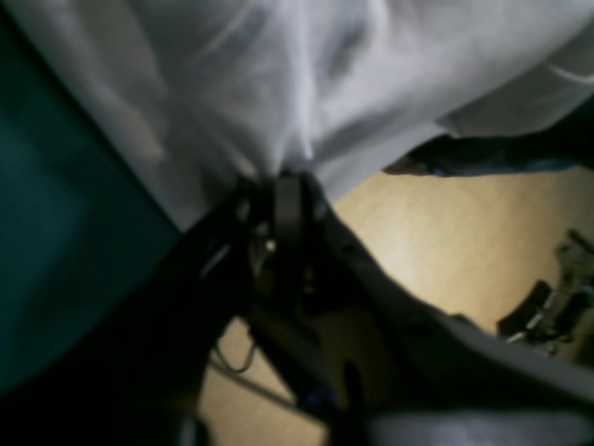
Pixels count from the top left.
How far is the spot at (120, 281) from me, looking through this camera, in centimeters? approx. 10.7 cm
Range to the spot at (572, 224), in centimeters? approx. 153.1 cm
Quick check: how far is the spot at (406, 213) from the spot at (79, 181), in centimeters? approx. 109.0 cm
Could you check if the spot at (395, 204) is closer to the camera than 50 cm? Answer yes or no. no
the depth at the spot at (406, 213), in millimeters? approx. 1106 mm
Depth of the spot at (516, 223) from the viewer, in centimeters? approx. 135.7 cm
